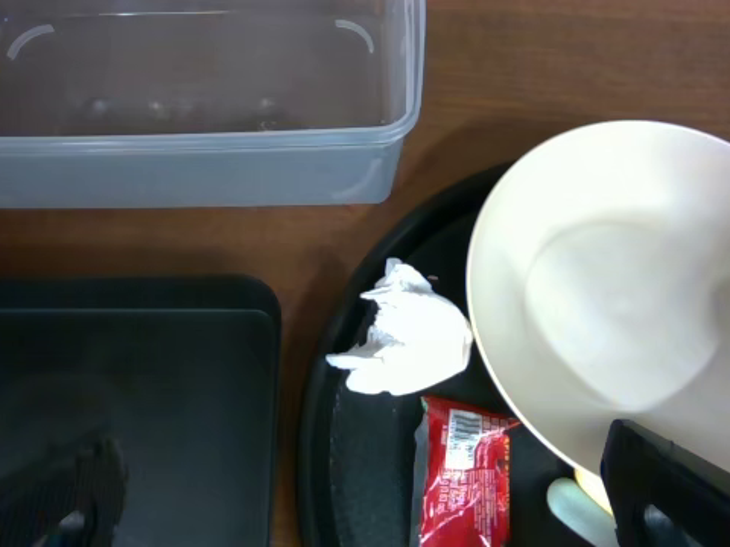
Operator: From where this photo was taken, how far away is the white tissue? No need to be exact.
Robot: 26 centimeters
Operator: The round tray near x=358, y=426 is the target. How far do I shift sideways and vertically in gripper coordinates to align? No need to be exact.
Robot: left: 1 centimeter and down: 13 centimeters
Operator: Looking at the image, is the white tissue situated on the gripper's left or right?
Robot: right
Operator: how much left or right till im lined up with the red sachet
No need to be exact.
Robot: right: 5 centimeters
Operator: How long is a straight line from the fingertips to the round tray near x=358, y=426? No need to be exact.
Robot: 19 centimeters
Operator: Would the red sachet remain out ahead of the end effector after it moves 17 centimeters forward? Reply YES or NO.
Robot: NO
